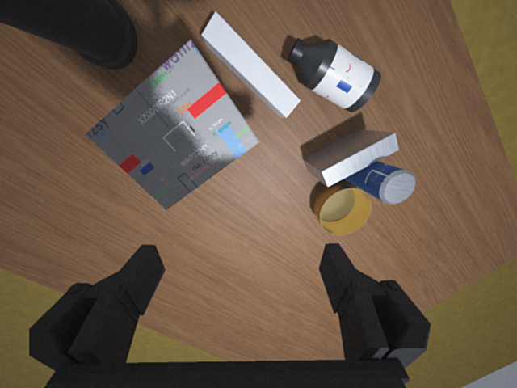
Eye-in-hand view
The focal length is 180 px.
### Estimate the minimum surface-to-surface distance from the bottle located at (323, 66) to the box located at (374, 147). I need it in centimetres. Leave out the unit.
4.4

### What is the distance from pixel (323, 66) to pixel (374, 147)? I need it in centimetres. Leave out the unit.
13.7

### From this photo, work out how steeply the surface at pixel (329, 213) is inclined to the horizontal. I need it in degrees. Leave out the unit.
0

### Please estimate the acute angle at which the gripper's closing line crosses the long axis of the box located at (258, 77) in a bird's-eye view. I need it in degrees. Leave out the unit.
40

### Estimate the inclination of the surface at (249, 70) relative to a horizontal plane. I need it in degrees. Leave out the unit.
0

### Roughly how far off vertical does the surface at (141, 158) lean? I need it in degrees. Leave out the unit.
90

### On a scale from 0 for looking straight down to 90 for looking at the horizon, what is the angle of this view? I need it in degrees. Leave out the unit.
23

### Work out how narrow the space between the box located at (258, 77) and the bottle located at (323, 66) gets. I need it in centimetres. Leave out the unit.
2.2

